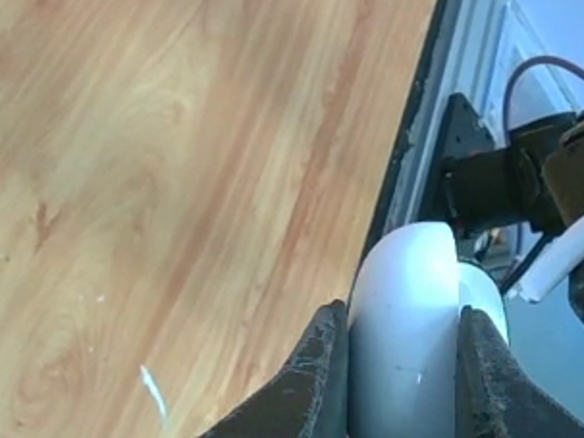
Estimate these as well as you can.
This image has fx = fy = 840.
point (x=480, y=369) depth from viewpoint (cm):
11
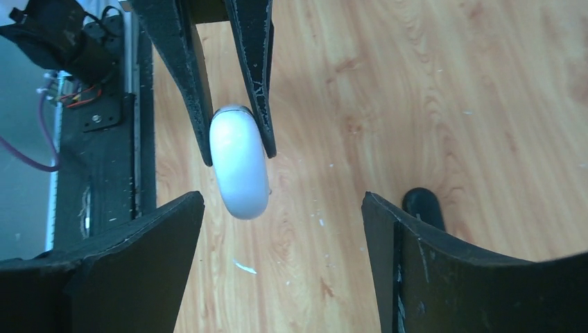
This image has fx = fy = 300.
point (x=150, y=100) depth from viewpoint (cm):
45
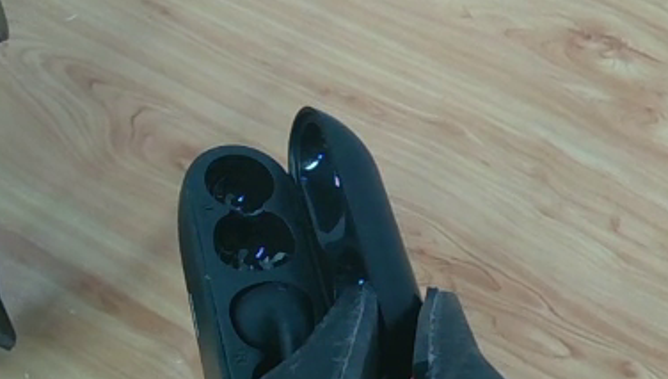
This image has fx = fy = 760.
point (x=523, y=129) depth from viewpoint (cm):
45
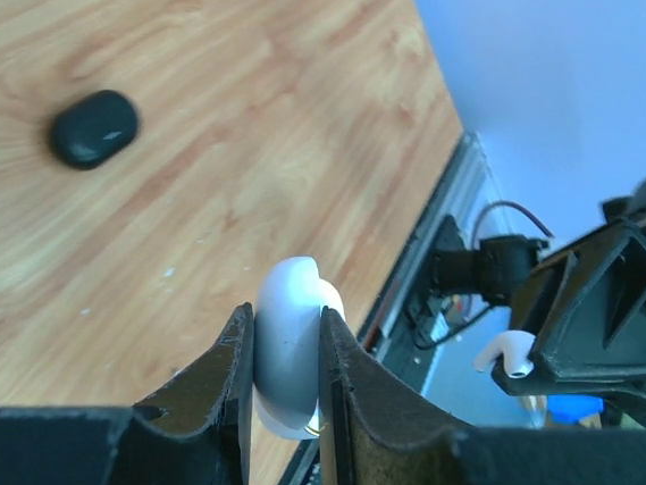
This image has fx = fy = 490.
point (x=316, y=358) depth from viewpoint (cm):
13
